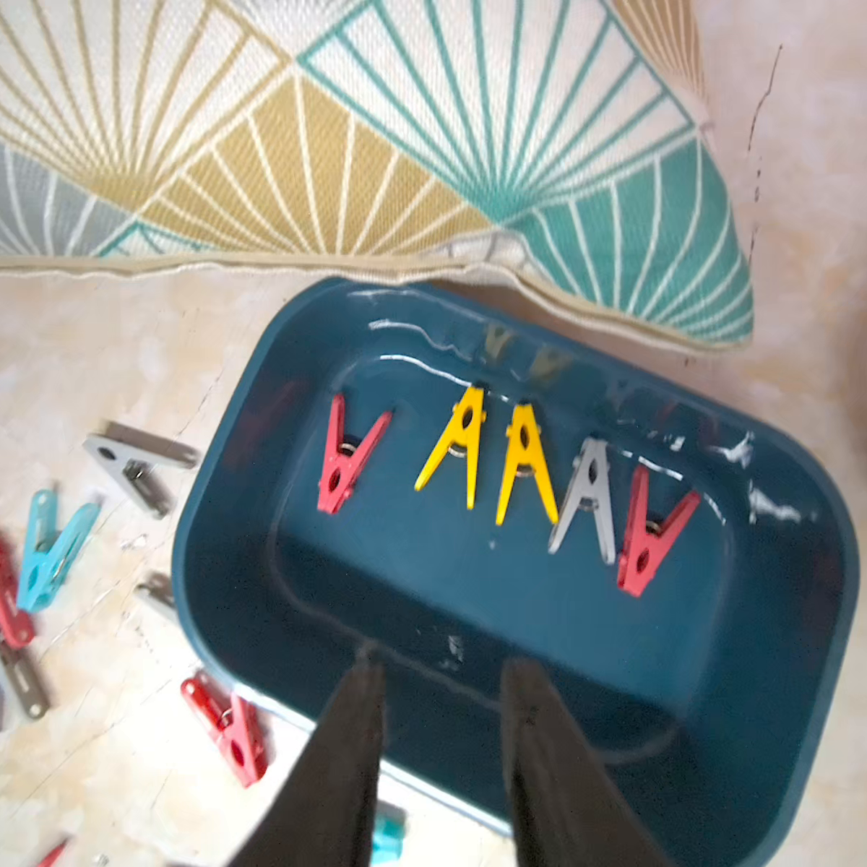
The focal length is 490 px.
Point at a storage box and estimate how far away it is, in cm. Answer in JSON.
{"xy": [753, 675], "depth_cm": 20.1}
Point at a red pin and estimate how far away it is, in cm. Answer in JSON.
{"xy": [227, 728], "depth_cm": 23.3}
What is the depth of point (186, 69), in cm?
14.6
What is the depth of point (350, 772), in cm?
6.7
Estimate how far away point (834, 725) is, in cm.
23.1
